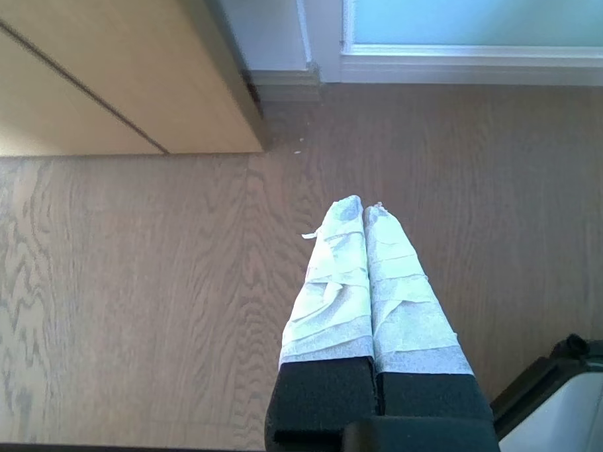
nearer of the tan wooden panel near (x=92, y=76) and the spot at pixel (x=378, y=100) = tan wooden panel near (x=92, y=76)
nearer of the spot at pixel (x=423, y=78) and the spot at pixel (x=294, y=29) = spot at pixel (x=294, y=29)
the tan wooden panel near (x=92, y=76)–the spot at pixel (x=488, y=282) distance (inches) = 23.4
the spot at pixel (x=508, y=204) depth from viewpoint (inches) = 26.5
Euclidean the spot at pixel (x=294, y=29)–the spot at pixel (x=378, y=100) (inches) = 8.1
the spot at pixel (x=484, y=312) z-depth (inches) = 25.5
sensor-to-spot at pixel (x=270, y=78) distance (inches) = 26.3
